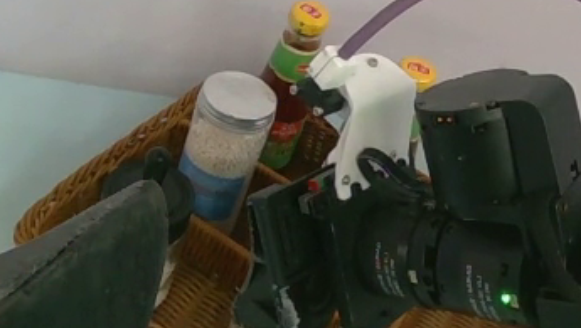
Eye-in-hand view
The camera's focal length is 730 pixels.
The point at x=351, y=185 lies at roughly 390 mm from the camera.
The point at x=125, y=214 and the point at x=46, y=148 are 582 mm apart.
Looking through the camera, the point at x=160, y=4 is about 707 mm away.
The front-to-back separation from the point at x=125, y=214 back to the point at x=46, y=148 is 551 mm.
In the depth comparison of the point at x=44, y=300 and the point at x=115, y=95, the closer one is the point at x=44, y=300.
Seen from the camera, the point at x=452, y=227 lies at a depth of 351 mm.
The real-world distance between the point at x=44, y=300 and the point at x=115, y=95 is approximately 673 mm.
